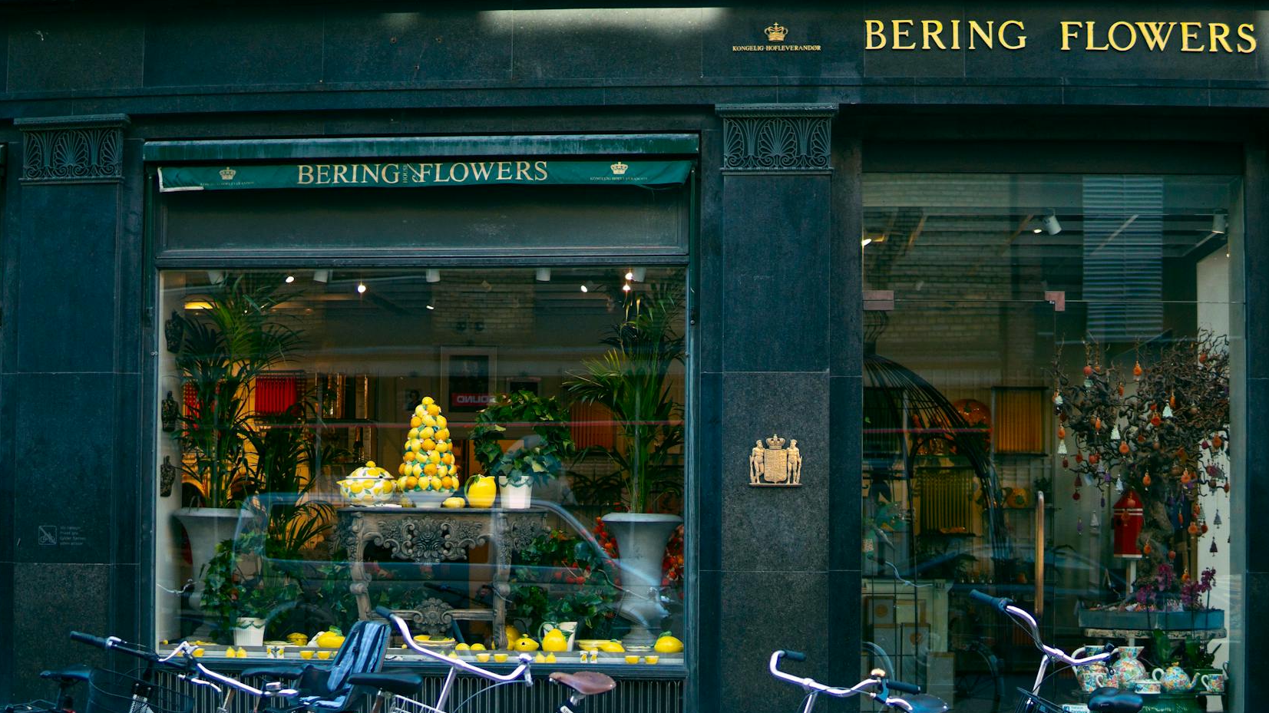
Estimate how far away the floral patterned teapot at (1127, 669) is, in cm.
871.9
